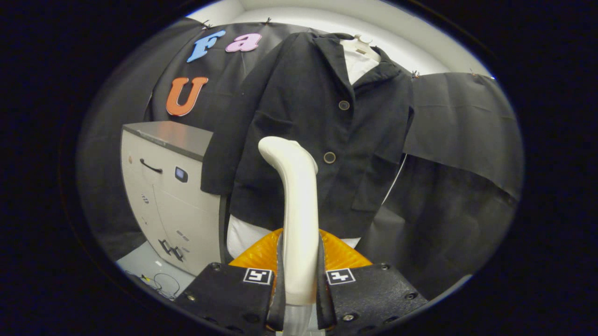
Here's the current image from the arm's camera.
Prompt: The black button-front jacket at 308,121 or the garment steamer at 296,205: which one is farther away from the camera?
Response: Measured from the camera, the farther of the black button-front jacket at 308,121 and the garment steamer at 296,205 is the black button-front jacket.

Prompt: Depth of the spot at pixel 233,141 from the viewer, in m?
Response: Looking through the camera, the spot at pixel 233,141 is about 0.254 m away.

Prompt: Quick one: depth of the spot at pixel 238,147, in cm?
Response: From the viewpoint of this photo, the spot at pixel 238,147 is 25.9 cm away.

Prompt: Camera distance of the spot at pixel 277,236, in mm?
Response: The spot at pixel 277,236 has a depth from the camera of 114 mm.

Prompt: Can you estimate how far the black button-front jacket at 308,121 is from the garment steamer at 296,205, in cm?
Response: distance from the garment steamer at 296,205 to the black button-front jacket at 308,121 is roughly 20.0 cm

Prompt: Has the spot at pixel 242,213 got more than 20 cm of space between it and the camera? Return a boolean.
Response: True

